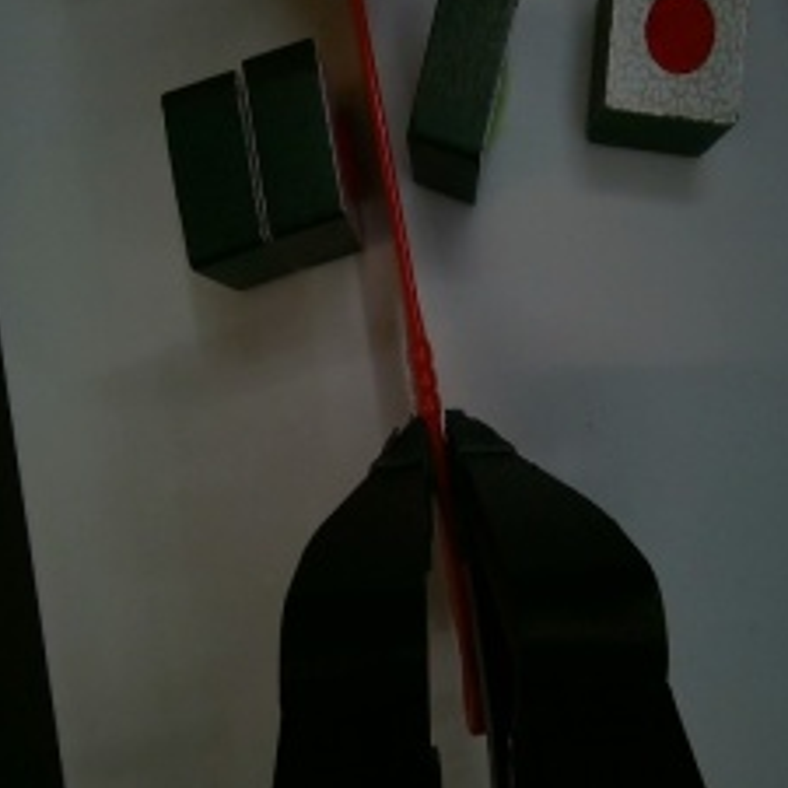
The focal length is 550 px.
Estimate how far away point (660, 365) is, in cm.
15.0
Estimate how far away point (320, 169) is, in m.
0.12
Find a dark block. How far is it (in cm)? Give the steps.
Location: (464, 57)
Endpoints: (421, 72), (499, 90)
Size in pixels = √((499 − 421)² + (90 − 72)²) = 80 px
True size ≈ 1.8 cm
Distance from the camera = focal length × true size ÷ size in pixels = 550 × 1.8 ÷ 80 = 12.4 cm
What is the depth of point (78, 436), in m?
0.15
